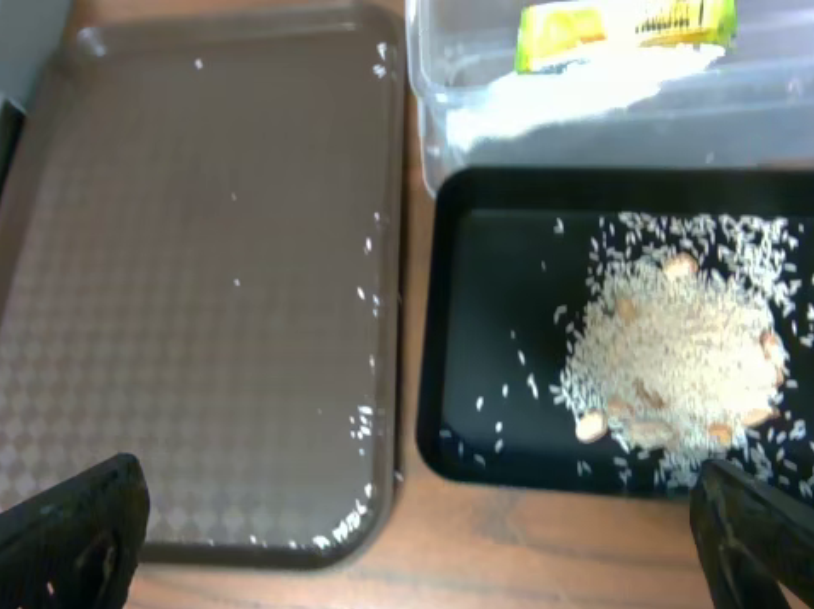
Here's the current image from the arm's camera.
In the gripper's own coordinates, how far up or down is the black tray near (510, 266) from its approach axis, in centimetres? down 5.5 centimetres
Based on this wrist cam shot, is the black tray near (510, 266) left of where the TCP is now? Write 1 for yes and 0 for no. 0
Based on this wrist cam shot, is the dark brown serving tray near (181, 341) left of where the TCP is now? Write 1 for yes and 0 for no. 1
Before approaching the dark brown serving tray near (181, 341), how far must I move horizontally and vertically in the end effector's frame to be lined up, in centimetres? left 15.5 centimetres and down 10.3 centimetres
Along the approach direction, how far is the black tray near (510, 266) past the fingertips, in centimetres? about 26.2 centimetres
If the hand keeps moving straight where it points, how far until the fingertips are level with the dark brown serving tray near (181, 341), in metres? about 0.249 metres
